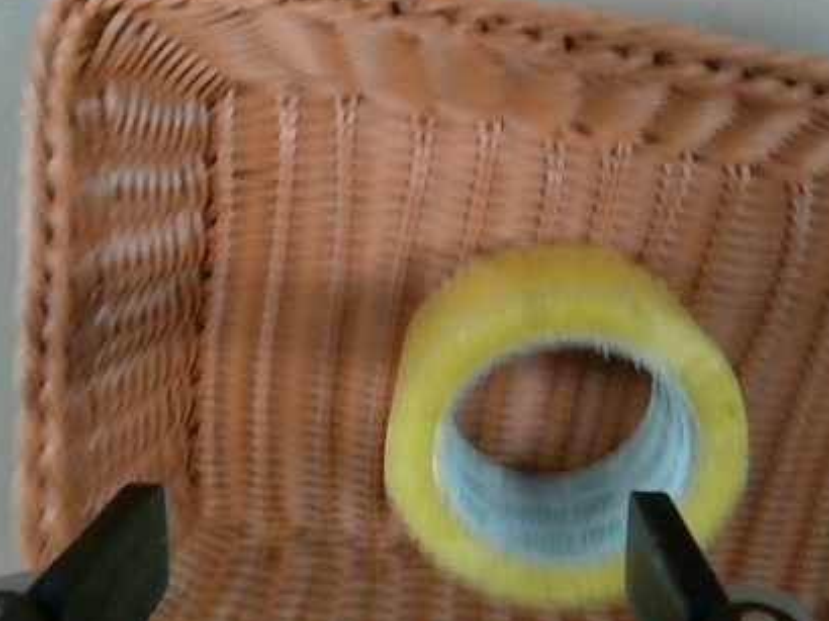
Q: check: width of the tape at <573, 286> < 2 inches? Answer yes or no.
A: no
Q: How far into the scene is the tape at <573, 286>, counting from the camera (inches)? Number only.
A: 9.3
